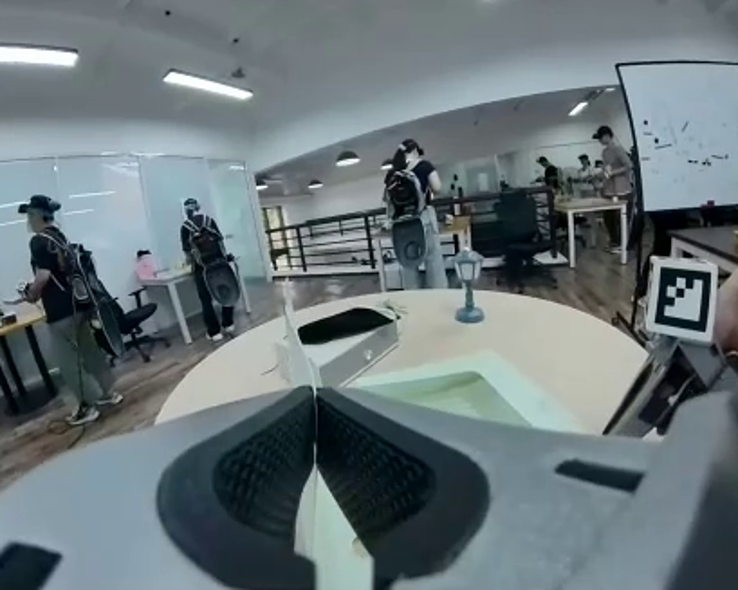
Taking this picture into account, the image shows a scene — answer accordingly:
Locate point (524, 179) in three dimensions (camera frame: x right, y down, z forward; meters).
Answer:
(2.542, -1.740, 3.977)

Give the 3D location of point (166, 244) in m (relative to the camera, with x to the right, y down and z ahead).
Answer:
(-2.694, -0.631, 2.965)

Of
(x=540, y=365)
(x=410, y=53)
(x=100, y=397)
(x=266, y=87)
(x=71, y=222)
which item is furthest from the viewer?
(x=266, y=87)

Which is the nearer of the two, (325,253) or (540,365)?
(540,365)

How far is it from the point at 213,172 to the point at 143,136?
130.4 cm

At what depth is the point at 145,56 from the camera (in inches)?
69.85

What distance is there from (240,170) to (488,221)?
163.23 inches

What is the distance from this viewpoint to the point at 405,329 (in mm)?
718

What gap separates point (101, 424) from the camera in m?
1.202

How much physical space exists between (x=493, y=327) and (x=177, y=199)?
13.412 ft

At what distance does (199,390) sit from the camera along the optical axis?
492 mm

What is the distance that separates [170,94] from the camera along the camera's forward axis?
8.576ft

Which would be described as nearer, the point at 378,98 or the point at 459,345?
the point at 459,345

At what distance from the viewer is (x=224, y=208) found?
392.4cm

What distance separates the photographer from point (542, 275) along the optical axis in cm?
315.7

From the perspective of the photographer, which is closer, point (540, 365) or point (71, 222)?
point (540, 365)

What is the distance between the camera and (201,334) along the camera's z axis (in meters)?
2.608

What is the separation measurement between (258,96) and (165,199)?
2427mm

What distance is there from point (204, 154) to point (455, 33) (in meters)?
4.048

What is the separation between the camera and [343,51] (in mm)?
3013

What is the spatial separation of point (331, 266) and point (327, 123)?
2.400 m

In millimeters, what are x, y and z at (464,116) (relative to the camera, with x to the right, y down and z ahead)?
(1469, -2466, 3399)

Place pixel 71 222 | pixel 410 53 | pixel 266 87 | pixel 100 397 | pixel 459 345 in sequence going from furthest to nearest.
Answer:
pixel 266 87 > pixel 410 53 > pixel 71 222 > pixel 100 397 > pixel 459 345
